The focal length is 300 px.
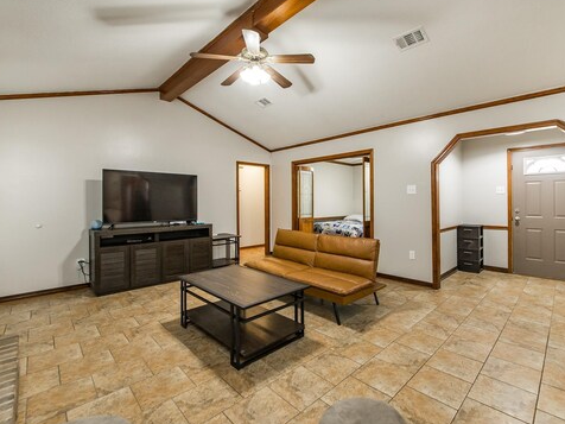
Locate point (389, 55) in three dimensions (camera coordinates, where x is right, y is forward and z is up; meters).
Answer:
(1.18, 3.13, 1.72)

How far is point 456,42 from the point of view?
2.74m

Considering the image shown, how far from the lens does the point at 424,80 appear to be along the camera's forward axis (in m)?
3.41

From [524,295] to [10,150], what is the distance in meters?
6.90

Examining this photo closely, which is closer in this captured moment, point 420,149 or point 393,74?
point 393,74

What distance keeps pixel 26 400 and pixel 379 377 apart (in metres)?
2.38

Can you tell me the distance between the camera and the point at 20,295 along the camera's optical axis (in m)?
4.24

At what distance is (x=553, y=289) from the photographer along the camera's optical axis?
394 centimetres

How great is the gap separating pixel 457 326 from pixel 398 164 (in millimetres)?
2435

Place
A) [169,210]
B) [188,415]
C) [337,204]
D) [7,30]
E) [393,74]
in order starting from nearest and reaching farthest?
[188,415] < [7,30] < [393,74] < [169,210] < [337,204]

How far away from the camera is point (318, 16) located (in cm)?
277

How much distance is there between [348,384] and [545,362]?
5.32ft

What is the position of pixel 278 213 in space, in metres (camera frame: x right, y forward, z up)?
(-0.06, 6.73, -0.01)

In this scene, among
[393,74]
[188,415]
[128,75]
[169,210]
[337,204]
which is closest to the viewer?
[188,415]

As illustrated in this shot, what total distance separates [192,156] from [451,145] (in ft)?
14.1

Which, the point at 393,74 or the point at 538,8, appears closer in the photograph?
the point at 538,8

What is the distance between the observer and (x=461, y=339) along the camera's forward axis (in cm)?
272

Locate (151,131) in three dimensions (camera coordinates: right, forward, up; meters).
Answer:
(-2.16, 5.14, 1.36)

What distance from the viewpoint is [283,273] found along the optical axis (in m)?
3.62

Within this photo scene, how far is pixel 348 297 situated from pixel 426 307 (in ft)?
3.92

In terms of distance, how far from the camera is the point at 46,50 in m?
3.13

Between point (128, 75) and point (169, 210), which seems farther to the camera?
point (169, 210)

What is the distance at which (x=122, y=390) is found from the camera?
223 centimetres
